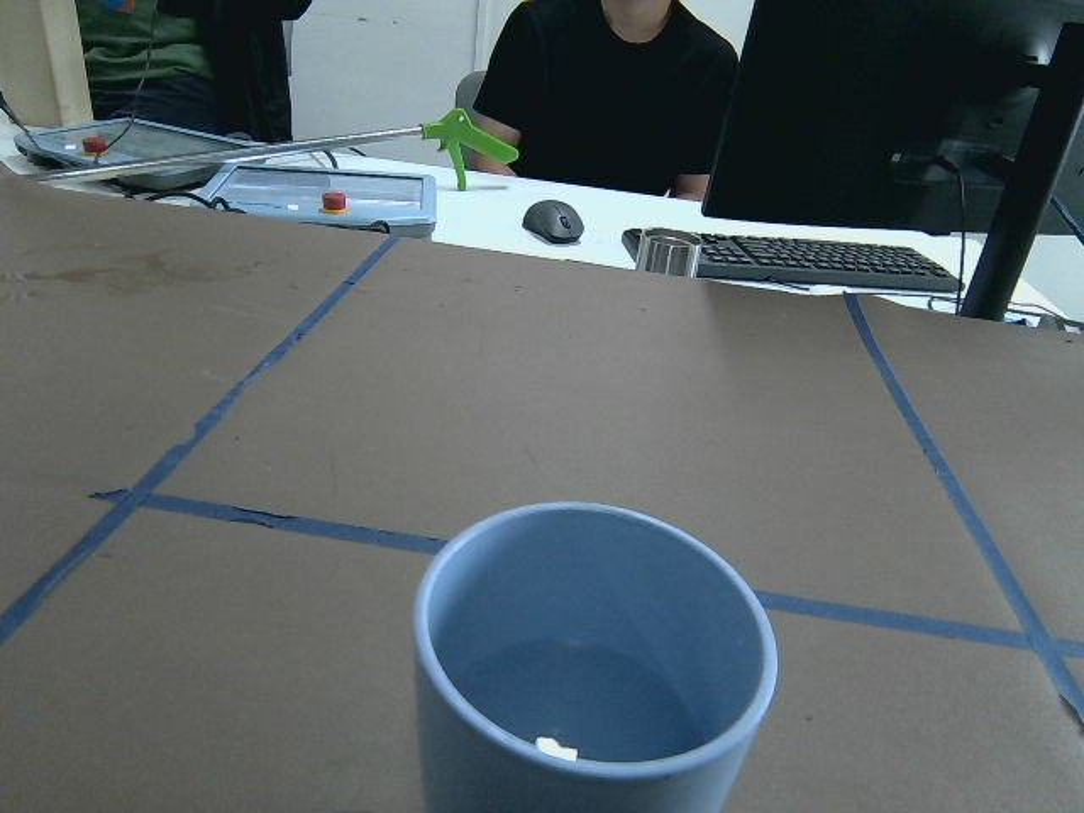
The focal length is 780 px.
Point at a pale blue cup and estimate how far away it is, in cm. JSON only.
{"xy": [597, 652], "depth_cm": 21.9}
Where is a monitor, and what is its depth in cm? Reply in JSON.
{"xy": [874, 109], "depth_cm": 70.8}
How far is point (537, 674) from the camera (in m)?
0.223
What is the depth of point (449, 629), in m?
0.192
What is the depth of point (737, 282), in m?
1.005
